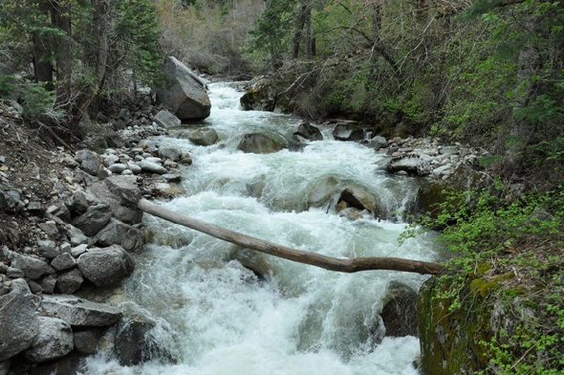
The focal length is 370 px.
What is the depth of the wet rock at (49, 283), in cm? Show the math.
Opposite edges: (49, 275), (49, 294)
Physical span ≈ 24.6 cm
Span in pixels = 294 − 275 = 19 px
Distance = focal length × physical span ÷ span in pixels = 370 × 24.6 ÷ 19 = 479.1 cm
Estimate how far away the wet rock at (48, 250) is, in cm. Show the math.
Opposite edges: (38, 249), (59, 249)
Physical span ≈ 29.3 cm
Span in pixels = 59 − 38 = 21 px
Distance = focal length × physical span ÷ span in pixels = 370 × 29.3 ÷ 21 = 516.2 cm
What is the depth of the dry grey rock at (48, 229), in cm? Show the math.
Opposite edges: (47, 221), (54, 237)
Physical span ≈ 26.3 cm
Span in pixels = √((54 − 47)² + (237 − 221)²) = 17 px
Distance = focal length × physical span ÷ span in pixels = 370 × 26.3 ÷ 17 = 572.4 cm
